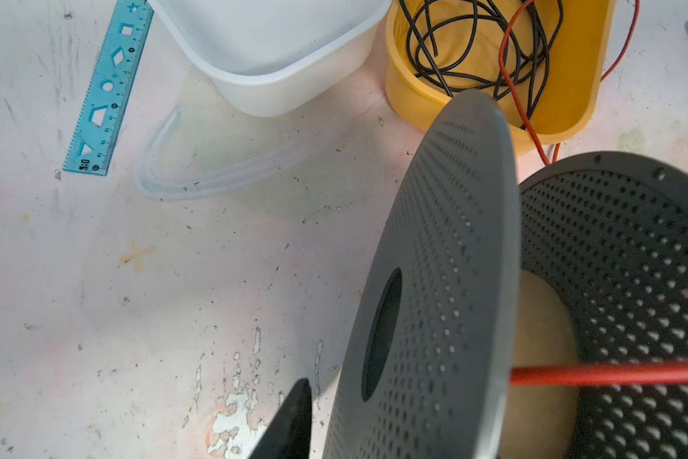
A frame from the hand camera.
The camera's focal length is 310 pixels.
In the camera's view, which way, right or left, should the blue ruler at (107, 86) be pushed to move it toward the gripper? right
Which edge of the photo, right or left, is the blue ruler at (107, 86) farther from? right
